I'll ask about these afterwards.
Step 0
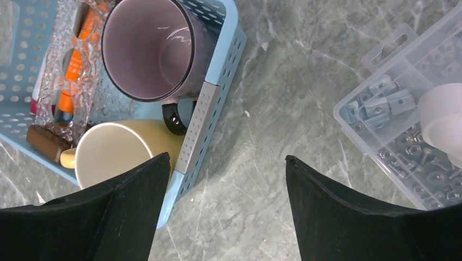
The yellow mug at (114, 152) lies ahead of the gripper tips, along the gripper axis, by 43 mm.
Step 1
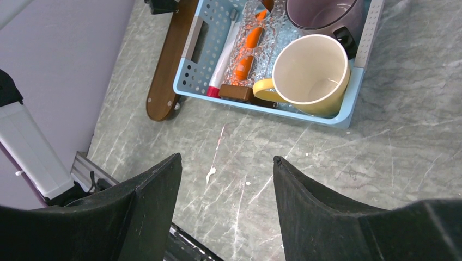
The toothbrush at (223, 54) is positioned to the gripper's left.
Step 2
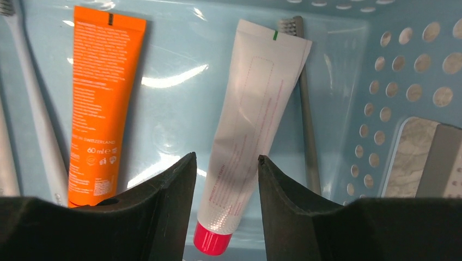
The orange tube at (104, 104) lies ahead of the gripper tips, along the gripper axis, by 27 mm.
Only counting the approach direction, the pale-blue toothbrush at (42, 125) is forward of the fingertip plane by 27 mm.
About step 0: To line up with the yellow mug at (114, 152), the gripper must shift left.
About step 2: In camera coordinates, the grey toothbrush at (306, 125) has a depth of 177 mm.
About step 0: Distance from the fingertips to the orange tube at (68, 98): 206 mm.
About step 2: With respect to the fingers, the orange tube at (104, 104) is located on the left.
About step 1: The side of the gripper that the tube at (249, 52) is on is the right.
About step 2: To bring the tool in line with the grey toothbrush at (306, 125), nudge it right.
